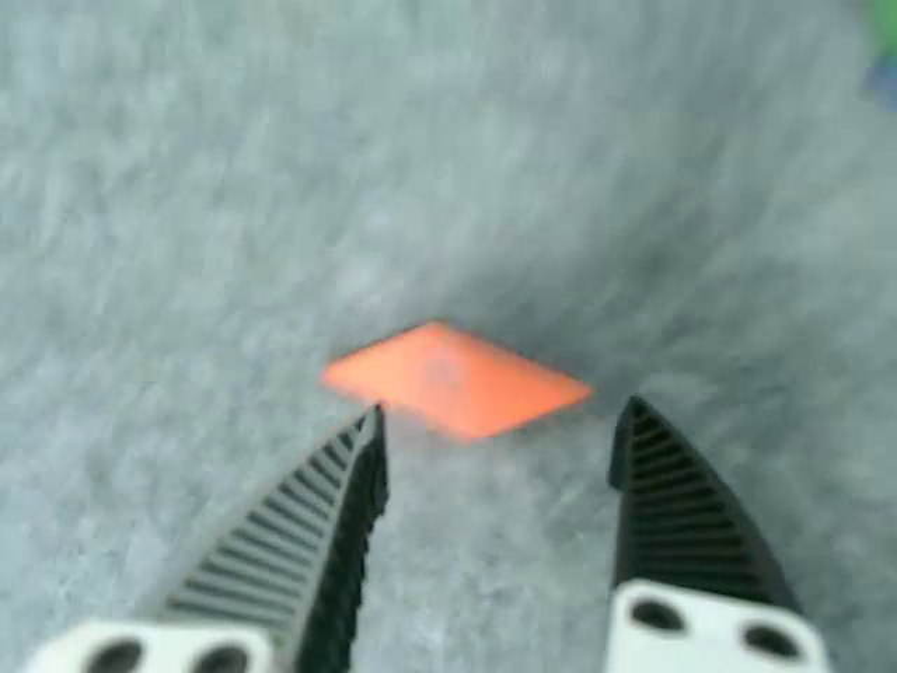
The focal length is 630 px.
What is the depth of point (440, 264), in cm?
18.3
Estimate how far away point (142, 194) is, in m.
0.19
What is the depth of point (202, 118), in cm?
18.9
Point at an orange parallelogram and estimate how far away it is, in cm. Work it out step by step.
Location: (457, 379)
Endpoints: (437, 430), (476, 337)
Apparent size = √((476 - 437)² + (430 - 337)²) = 101 px
Real size ≈ 2.9 cm
Distance = focal length × real size / apparent size = 630 × 2.9 / 101 = 18.1 cm
